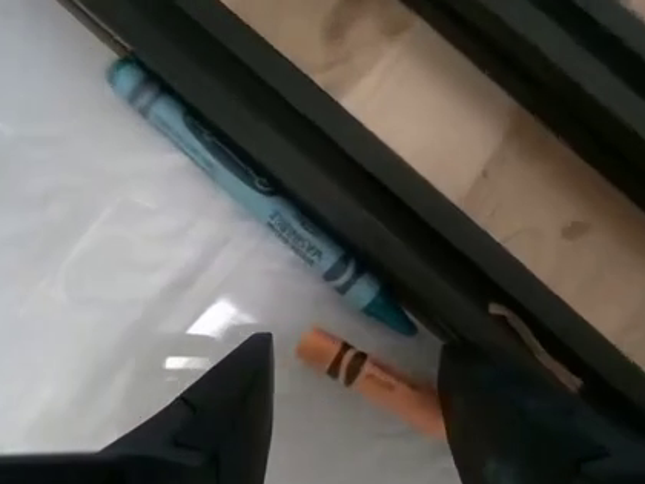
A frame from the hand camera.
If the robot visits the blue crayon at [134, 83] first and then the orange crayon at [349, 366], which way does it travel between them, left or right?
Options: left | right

right

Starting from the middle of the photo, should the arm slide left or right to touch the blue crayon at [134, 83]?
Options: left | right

left

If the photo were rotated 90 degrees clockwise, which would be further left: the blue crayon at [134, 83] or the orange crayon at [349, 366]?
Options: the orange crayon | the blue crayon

the orange crayon

